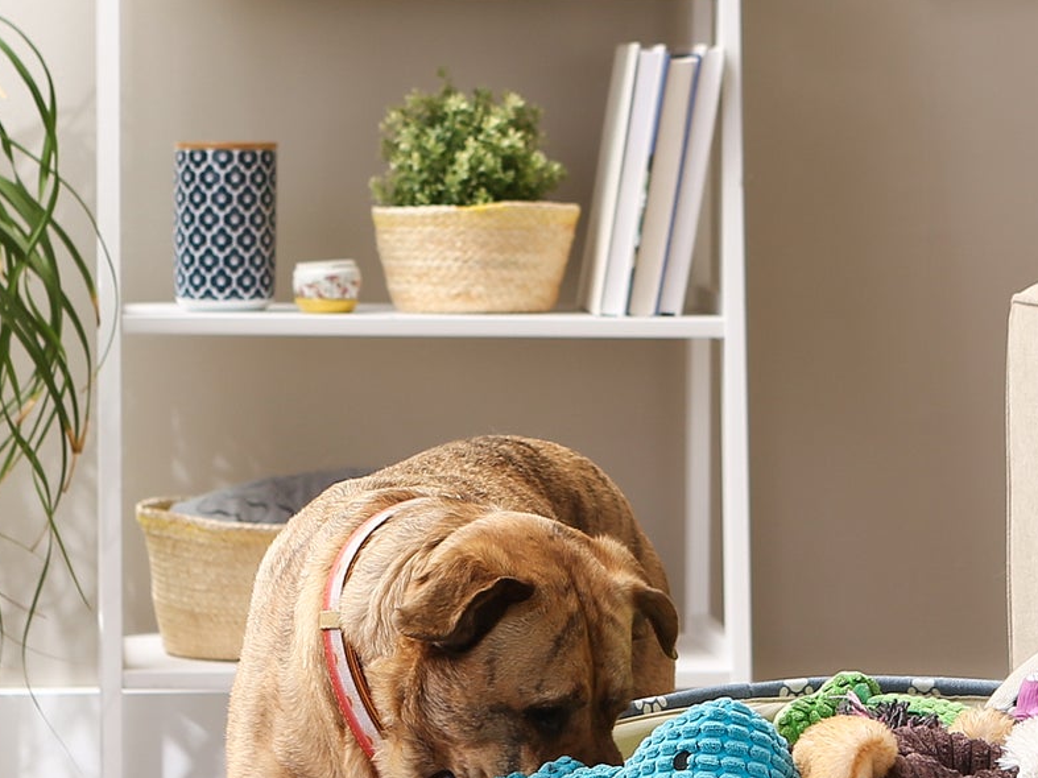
### How far is the brown brindle dog at <404, 706> to the book at <632, 182>?
1: 1.15 m 2: 2.43 m 3: 1.67 m
1: 1.15 m

### Identify the larger of the book at <632, 182> and the woven plant basket at <476, 255>.
1: the woven plant basket 2: the book
2: the book

### teleop here, will the blue and white patterned canister fit between the pads at 0.05 m open?
1: No 2: Yes
1: No

### how long the blue and white patterned canister is?
1: 0.15 m 2: 0.10 m
1: 0.15 m

### Could you figure out which of the brown brindle dog and the book at <632, 182> is farther away?
1: the brown brindle dog 2: the book
2: the book

### How far is the woven plant basket at <476, 255> from where the picture was taken?
1: 1.71 m 2: 3.15 m
2: 3.15 m

